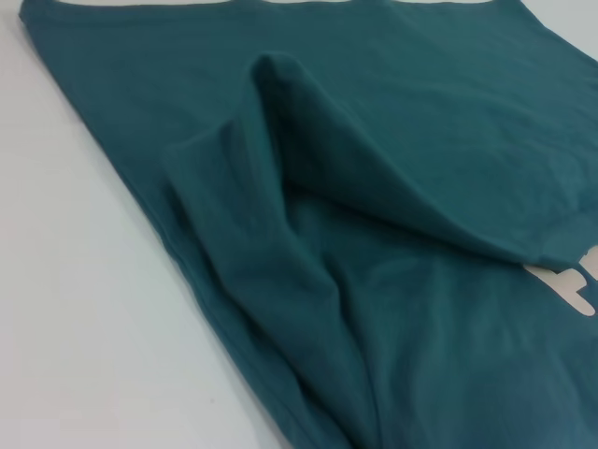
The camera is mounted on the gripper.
pixel column 559, row 141 observed depth (centimeters): 44.3
estimated depth of pixel column 459, row 170 (centimeters): 38.3
pixel column 562, row 56 depth value (centimeters): 56.5
pixel column 47, row 278 depth from viewpoint (centimeters): 24.5
distance camera to pixel column 220, row 299 (centimeters): 25.5
pixel column 232, row 24 camera distance (centimeters): 45.3
lens-to-pixel column 467, row 146 distance (centimeters): 40.7
